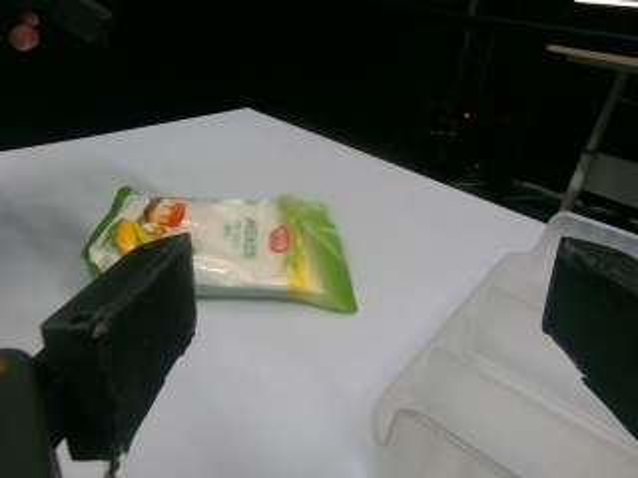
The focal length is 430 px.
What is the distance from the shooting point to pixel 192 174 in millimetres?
538

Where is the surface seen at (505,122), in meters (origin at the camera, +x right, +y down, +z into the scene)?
(0.910, -0.570, 2.093)

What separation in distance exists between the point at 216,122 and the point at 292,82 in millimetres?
897

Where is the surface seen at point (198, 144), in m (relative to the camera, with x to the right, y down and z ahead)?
(-0.173, -0.136, 0.626)

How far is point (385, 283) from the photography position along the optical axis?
14.92 inches

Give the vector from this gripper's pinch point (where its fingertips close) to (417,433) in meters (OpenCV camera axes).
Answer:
(0.027, 0.068, 0.052)

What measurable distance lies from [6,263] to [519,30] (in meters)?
1.15

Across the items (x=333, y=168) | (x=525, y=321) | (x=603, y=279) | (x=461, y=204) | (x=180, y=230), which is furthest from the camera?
(x=333, y=168)

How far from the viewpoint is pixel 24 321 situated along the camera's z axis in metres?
0.31

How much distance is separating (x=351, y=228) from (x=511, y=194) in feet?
6.18

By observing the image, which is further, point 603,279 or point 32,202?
point 32,202

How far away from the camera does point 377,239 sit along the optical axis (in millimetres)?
441

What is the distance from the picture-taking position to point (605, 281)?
0.07 meters

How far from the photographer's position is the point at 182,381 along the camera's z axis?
0.903 feet

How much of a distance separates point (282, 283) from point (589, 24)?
1624mm

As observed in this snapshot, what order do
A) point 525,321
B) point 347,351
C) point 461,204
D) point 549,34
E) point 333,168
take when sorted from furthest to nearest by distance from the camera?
point 549,34
point 333,168
point 461,204
point 347,351
point 525,321

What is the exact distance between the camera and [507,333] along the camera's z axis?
283 mm

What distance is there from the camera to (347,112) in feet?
6.05

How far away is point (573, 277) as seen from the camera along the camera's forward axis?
0.08 meters

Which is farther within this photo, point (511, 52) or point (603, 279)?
point (511, 52)

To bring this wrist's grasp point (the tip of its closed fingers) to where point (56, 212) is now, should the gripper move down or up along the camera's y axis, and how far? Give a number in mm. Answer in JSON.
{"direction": "up", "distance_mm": 33}

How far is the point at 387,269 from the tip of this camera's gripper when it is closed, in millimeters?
290

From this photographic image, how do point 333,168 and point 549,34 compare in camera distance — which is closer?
point 333,168

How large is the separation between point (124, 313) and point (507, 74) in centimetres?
231.4

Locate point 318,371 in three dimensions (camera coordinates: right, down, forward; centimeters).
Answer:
(-0.1, 8.9, 29.0)

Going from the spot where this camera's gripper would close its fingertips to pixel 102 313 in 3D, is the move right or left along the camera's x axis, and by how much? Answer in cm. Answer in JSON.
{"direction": "left", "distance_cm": 4.4}

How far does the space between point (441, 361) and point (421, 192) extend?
346mm
